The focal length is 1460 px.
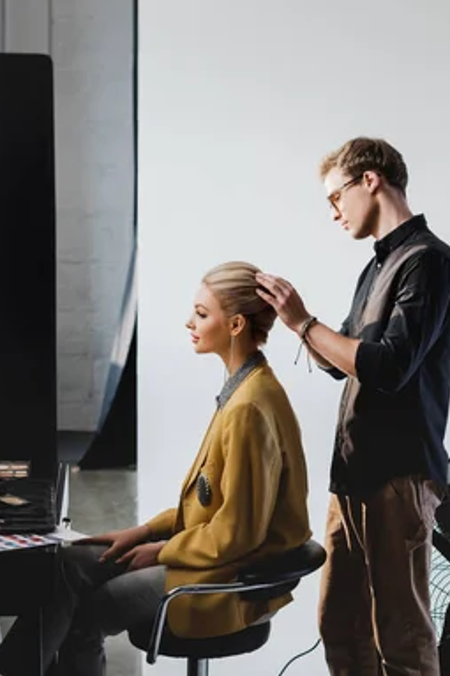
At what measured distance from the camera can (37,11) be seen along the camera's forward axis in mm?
8176

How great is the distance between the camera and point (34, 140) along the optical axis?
4158 millimetres

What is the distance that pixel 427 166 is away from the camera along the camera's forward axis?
4.73 meters

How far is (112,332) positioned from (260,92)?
377cm

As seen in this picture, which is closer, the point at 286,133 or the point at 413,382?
the point at 413,382

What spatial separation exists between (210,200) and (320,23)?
2.18 ft

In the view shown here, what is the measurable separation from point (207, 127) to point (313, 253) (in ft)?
1.76

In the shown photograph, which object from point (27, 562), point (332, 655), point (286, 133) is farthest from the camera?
point (286, 133)

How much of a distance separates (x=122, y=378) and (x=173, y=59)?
11.1ft

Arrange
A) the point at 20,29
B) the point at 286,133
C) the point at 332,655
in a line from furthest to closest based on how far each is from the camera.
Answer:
1. the point at 20,29
2. the point at 286,133
3. the point at 332,655

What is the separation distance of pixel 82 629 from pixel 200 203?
1.99m

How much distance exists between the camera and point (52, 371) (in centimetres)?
419

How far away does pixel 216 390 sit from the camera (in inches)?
193

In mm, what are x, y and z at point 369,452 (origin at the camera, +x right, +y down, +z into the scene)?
(317, 251, 3195)

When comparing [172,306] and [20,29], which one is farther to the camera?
[20,29]

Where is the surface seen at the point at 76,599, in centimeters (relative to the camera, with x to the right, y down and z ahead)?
(-32, 57, 317)

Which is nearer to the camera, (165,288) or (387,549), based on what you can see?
(387,549)

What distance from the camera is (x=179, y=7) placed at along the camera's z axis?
15.6 feet

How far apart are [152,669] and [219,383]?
1.00 metres

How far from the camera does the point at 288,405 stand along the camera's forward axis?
10.3ft

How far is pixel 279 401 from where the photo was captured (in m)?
3.11

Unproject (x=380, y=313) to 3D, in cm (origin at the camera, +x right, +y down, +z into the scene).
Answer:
(34, -5, 321)

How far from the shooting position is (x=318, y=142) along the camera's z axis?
4.78m
